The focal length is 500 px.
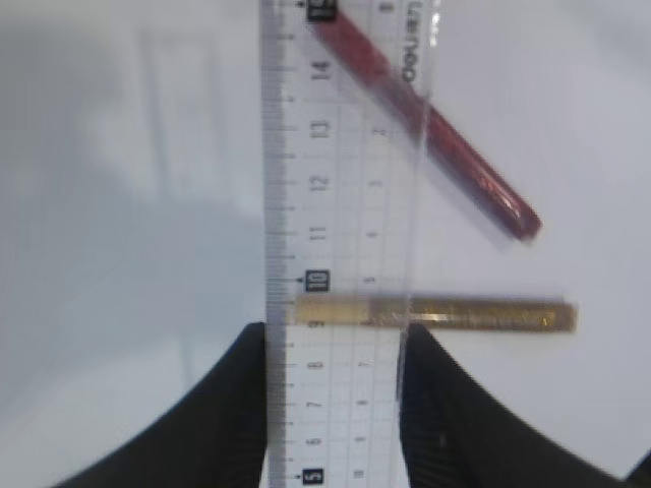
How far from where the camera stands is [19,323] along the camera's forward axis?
0.710 ft

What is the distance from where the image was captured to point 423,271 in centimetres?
23.0

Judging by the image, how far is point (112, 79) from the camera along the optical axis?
211 mm

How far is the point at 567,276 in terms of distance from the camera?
0.236 m

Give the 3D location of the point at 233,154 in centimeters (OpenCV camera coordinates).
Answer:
(-4.1, -3.2, 21.8)

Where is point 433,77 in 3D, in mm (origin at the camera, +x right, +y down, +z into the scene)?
(48, -66, 223)

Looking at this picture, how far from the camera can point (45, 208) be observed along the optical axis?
8.41 inches

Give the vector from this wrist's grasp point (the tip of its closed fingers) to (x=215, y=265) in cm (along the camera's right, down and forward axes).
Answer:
(-5.2, -1.5, 10.1)

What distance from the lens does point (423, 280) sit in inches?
9.06

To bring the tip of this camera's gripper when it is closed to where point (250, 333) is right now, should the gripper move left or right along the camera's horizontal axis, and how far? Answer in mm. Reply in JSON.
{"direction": "left", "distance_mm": 19}

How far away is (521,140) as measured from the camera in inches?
9.01

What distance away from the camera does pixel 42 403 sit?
0.720 ft

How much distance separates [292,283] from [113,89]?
14.8 cm

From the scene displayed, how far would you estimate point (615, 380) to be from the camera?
243 mm

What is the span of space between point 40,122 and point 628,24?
0.261m

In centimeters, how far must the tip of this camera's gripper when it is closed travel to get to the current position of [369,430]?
1.9

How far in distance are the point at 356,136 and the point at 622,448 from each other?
237 mm

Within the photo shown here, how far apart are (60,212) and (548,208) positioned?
0.216 m

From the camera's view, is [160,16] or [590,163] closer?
[160,16]

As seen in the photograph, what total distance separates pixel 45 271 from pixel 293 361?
0.496 ft

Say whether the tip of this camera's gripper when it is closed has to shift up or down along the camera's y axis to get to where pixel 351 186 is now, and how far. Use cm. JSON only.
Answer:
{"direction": "up", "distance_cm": 4.0}

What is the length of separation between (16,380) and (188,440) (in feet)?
0.618

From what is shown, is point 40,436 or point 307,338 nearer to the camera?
point 307,338

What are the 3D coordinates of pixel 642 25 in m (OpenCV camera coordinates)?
(0.144, -0.092, 0.229)

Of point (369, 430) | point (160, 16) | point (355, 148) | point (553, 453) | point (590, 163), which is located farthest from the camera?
point (590, 163)

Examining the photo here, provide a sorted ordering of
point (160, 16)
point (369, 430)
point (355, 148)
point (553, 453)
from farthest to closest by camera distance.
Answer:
point (160, 16)
point (369, 430)
point (355, 148)
point (553, 453)

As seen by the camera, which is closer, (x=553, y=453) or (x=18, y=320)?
(x=553, y=453)
